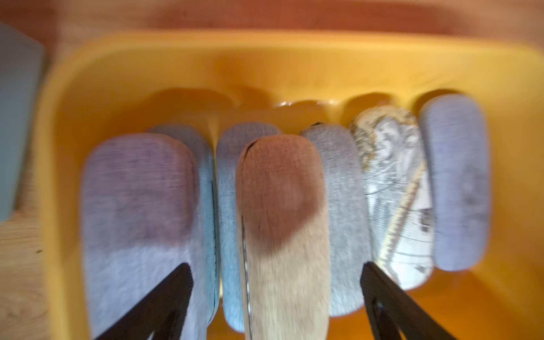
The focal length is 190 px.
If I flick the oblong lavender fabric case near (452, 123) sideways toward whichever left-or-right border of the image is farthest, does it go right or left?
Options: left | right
left
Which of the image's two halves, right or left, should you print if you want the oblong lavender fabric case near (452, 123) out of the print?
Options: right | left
left
